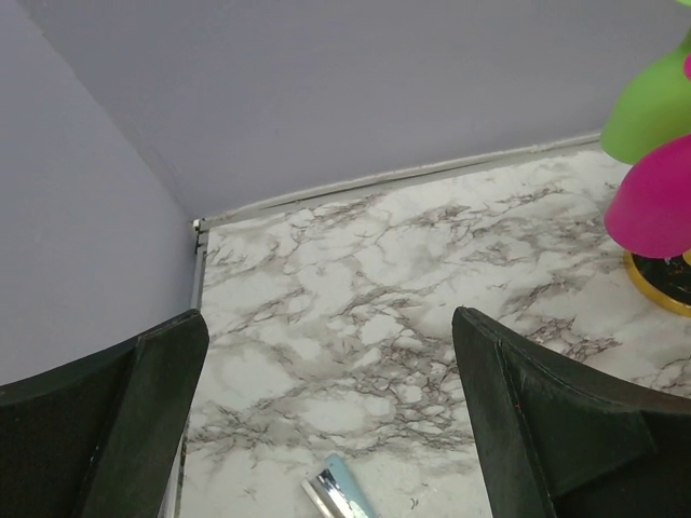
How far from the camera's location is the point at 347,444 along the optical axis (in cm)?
49.7

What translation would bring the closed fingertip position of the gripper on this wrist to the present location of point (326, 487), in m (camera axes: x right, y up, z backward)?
(-0.017, -0.221, -0.304)

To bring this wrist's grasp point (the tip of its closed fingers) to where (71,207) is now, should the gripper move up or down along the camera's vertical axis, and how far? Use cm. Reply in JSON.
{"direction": "up", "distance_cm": 8.4}

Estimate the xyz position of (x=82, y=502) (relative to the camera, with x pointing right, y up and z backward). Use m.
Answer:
(-0.051, -0.045, -0.079)

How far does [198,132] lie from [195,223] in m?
0.192

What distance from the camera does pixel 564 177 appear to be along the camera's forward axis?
26.03 inches

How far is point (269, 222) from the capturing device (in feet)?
2.377

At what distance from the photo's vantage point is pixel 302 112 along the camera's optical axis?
633mm

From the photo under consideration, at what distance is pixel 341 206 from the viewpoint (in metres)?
0.713

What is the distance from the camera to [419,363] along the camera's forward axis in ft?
1.758

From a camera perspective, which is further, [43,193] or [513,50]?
[513,50]

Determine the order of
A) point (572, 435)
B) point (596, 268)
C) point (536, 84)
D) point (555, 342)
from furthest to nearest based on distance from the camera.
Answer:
point (536, 84)
point (596, 268)
point (555, 342)
point (572, 435)

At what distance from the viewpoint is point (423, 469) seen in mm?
467

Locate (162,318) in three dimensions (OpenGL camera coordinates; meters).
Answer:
(-0.276, -0.080, -0.622)

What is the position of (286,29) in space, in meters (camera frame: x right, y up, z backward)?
(-0.080, 0.299, -0.534)

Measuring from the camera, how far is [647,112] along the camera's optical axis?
426 mm

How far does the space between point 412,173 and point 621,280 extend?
35.4cm

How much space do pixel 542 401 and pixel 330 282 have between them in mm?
553

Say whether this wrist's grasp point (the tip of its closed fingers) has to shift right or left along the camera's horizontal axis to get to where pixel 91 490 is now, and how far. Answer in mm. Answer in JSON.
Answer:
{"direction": "left", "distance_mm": 43}

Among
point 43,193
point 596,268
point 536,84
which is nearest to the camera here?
point 43,193

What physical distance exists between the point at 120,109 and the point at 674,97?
2.192 ft

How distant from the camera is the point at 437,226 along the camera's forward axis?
653mm

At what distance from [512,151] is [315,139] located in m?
0.334

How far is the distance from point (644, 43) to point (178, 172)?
72.5 centimetres

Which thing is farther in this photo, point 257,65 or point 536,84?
point 536,84

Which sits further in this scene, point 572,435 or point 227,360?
point 227,360

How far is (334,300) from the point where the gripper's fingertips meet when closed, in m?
0.464
